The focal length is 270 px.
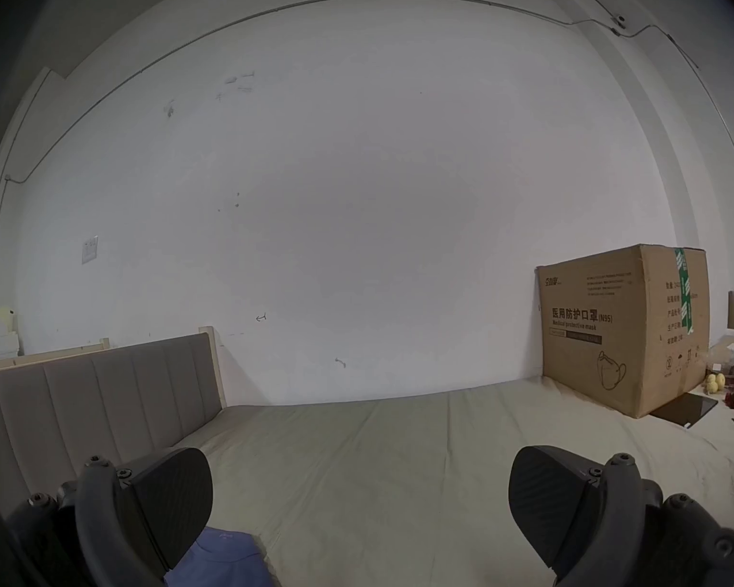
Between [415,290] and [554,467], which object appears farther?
[415,290]

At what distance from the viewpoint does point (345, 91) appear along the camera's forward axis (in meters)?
1.171

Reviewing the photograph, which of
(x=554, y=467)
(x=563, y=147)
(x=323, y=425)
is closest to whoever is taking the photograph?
(x=554, y=467)

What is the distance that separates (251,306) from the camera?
1.144m

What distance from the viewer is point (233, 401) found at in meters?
1.124

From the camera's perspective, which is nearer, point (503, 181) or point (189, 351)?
point (189, 351)

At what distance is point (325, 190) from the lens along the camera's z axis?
3.769ft

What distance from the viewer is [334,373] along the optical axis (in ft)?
3.651

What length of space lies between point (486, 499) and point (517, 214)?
113.2 centimetres

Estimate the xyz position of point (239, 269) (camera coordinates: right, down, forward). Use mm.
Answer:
(-580, -116, 1154)

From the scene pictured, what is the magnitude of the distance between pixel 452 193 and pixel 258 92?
1.209 meters

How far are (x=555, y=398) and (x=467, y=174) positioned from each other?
993 millimetres

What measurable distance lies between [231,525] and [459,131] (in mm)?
1610

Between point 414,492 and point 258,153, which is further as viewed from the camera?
point 258,153

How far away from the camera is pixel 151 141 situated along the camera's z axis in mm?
1223

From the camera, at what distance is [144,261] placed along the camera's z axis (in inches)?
46.58

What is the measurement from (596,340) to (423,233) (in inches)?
31.30

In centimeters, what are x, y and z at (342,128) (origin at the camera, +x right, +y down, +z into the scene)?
(-11.5, -79.7, 115.9)

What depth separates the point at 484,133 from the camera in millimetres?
1111

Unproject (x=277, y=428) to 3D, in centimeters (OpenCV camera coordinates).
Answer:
(-31.1, 46.7, 83.4)

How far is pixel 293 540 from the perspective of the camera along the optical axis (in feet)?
1.060

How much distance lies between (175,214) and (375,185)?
1.057 m

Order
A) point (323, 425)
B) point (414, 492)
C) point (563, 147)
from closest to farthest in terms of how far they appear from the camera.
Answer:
1. point (414, 492)
2. point (323, 425)
3. point (563, 147)
